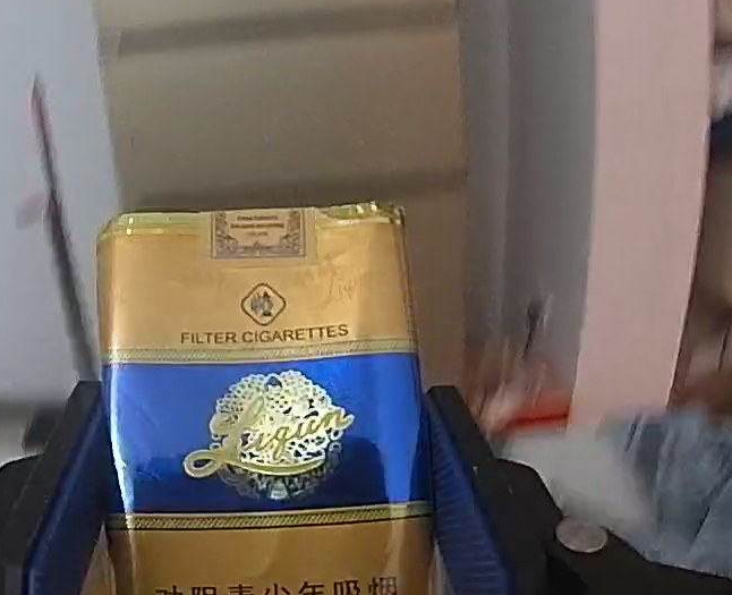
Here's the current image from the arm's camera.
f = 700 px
### Point (x=675, y=316) and point (x=257, y=188): which one is nearer to the camera?
point (x=257, y=188)

### distance from camera to point (x=260, y=366)? Measure in inches. A rough figure will do. Number only.
4

### what depth is point (x=687, y=364) at
Measure in inches. A rough figure will do. Number only.
70

